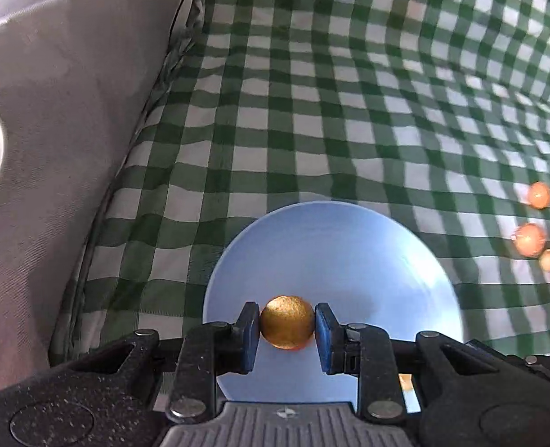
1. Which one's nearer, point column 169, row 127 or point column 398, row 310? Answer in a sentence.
Looking at point column 169, row 127 and point column 398, row 310, the camera sits closer to point column 398, row 310.
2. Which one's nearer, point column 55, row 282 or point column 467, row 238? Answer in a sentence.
Looking at point column 55, row 282 and point column 467, row 238, the camera sits closer to point column 55, row 282.
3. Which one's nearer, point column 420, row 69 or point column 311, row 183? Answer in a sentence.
Looking at point column 420, row 69 and point column 311, row 183, the camera sits closer to point column 311, row 183.
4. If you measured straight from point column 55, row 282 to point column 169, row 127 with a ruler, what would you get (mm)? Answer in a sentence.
Point column 169, row 127 lies at a distance from point column 55, row 282 of about 207 millimetres.
